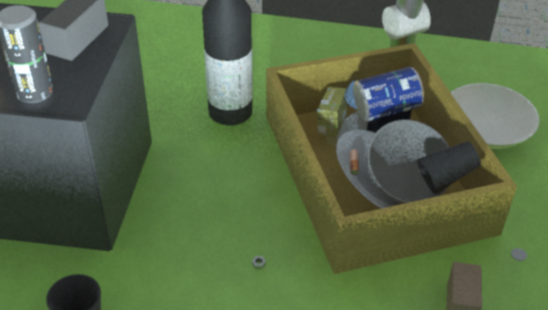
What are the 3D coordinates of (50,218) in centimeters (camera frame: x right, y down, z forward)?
(-35.5, 10.1, 124.6)

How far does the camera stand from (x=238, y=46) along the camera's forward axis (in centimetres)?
138.8

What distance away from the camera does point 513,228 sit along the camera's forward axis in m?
1.329

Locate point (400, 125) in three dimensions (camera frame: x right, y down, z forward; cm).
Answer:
(21.5, -5.1, 132.8)

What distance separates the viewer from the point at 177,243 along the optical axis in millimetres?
1299

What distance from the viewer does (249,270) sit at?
126.0 cm

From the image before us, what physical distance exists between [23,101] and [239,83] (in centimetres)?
44.5

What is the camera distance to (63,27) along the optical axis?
45.49 inches

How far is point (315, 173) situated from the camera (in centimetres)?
125.1

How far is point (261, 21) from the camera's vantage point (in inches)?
69.63

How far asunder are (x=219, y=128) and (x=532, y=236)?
0.604 m

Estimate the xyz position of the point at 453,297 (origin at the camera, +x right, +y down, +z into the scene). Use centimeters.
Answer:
(26.5, 21.0, 115.1)

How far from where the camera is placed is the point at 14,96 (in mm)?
1129

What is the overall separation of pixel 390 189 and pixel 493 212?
17.5 cm

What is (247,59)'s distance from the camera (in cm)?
142.5

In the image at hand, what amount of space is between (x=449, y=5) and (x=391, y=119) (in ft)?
4.312
